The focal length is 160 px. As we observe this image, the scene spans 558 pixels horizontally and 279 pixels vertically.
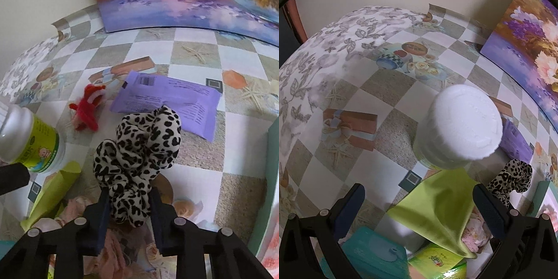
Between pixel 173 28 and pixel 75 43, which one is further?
pixel 75 43

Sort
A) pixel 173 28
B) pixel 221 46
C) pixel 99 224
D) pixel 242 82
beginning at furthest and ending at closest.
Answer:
pixel 173 28, pixel 221 46, pixel 242 82, pixel 99 224

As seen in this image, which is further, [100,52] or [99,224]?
[100,52]

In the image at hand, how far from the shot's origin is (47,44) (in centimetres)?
36.6

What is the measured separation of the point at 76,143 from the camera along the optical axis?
0.169 meters

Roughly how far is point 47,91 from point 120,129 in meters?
0.202

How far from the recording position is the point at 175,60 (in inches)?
7.28

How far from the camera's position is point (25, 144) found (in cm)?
11.3

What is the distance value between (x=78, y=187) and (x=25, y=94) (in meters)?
0.259

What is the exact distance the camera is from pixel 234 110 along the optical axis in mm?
139

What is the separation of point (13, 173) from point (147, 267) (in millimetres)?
129

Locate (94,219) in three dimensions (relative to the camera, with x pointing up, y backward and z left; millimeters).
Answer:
(-45, -78, 25)

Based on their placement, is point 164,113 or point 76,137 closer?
point 164,113

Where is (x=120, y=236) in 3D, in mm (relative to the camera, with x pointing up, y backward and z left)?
(-83, -117, 15)

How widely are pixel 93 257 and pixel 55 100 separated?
0.719 ft

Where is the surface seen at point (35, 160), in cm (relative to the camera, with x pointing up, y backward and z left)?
(-1.9, -13.0, 10.1)

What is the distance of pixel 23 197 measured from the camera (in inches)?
6.19

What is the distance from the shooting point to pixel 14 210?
153 millimetres

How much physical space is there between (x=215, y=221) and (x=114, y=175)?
91mm

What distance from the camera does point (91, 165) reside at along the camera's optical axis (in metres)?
0.153

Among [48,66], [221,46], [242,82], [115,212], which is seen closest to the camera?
[115,212]

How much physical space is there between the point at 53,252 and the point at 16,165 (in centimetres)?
6.8

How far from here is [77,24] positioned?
11.82 inches
